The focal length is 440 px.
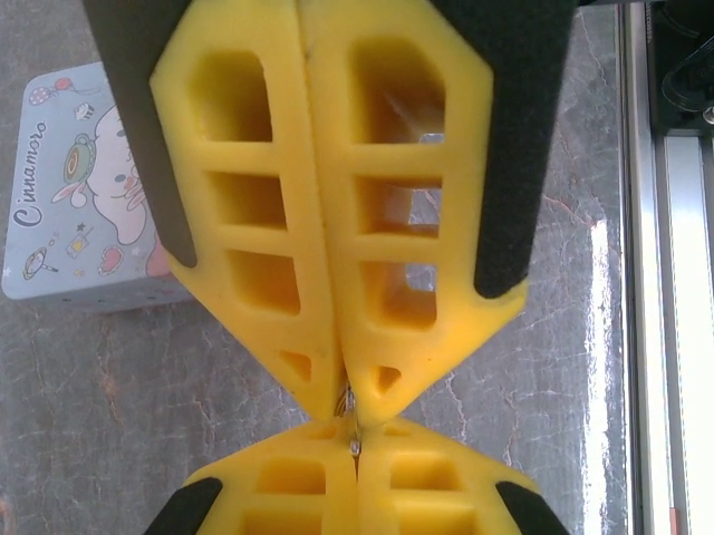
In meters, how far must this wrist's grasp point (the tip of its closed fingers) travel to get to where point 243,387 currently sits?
0.238

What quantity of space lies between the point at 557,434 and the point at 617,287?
104 mm

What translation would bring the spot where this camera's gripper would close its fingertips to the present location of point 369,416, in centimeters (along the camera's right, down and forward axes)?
(0.2, -1.1, -2.3)

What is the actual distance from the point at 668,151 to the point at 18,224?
0.450 m

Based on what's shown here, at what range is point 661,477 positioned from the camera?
10.05 inches

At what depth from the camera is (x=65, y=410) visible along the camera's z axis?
331 millimetres

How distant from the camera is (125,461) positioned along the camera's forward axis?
1.026 ft

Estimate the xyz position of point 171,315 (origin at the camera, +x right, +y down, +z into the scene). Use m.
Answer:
(-0.139, 0.037, 0.337)

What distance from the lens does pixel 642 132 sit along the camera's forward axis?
0.311m

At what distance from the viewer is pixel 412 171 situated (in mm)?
49

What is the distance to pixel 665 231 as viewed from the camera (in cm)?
29.1

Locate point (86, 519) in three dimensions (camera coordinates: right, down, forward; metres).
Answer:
(-0.187, 0.177, 0.306)

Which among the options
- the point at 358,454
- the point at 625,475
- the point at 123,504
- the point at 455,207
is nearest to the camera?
the point at 455,207

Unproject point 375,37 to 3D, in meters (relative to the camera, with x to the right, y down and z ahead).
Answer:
(0.002, -0.023, 0.043)

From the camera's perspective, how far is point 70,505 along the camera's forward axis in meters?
0.311

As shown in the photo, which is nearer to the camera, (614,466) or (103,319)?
(614,466)

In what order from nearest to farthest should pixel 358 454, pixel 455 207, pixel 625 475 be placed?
pixel 455 207, pixel 358 454, pixel 625 475

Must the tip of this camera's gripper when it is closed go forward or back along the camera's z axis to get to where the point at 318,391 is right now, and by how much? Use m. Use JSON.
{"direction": "back", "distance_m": 0.024}

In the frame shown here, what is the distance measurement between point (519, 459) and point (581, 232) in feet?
0.515

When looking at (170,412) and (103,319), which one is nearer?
(170,412)

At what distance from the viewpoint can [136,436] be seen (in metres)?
0.316

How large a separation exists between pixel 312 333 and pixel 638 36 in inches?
15.59

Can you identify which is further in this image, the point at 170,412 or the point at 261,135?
the point at 170,412

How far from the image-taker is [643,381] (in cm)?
27.0

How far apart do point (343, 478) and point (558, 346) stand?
10.22 inches

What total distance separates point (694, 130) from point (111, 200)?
1.305 ft

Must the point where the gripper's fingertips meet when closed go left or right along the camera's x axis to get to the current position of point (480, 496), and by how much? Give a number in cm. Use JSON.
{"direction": "right", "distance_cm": 1.6}
